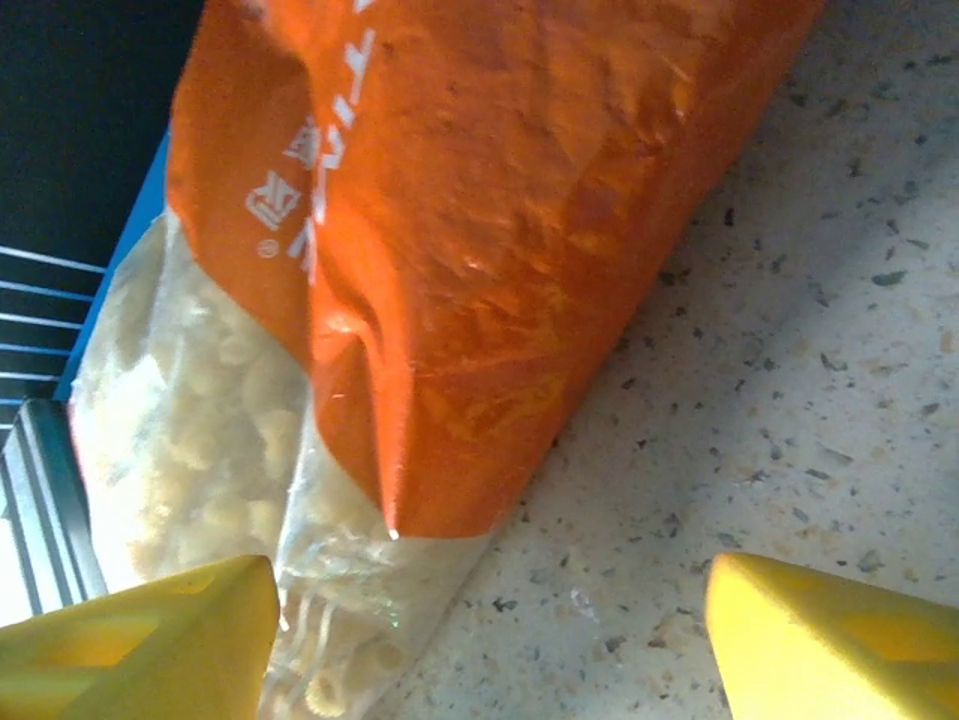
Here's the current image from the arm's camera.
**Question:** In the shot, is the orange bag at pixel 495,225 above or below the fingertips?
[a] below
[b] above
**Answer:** b

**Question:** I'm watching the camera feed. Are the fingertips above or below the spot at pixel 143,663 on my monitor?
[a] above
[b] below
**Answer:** a

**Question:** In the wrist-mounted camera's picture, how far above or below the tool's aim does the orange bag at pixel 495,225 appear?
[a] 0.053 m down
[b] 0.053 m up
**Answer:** b

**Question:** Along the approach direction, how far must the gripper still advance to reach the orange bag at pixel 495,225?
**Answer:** 0.018 m

